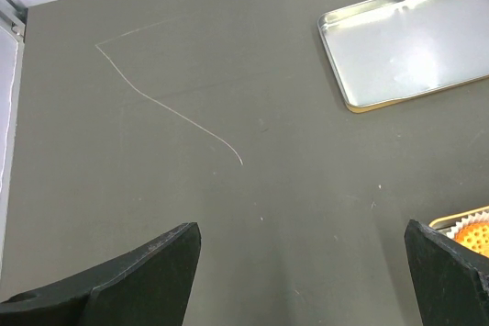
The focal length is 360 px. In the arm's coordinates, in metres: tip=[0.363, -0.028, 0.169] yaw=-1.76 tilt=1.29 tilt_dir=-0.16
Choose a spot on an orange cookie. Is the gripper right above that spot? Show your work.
Orange cookie: at (486, 239)
Where the gripper would land: (323, 285)
Error right in the image ~ 0.120 m
Error up in the image ~ 0.025 m
Image right, in the arm's axes = (cos(yaw), sin(yaw)) = (cos(-1.76), sin(-1.76)) = (-0.188, -0.982)
Image up, in the arm's axes = (-sin(yaw), cos(yaw)) = (0.982, -0.188)
Move = error right * image right + error up * image up = 0.120 * (-0.188, -0.982) + 0.025 * (0.982, -0.188) = (0.002, -0.123) m
Goal = tip + move = (0.363, -0.028) + (0.002, -0.123) = (0.365, -0.151) m
Length of the move = sqrt(0.002**2 + (-0.123)**2) = 0.123 m
Lined up (within 0.02 m)? 0.123 >= 0.02, so no
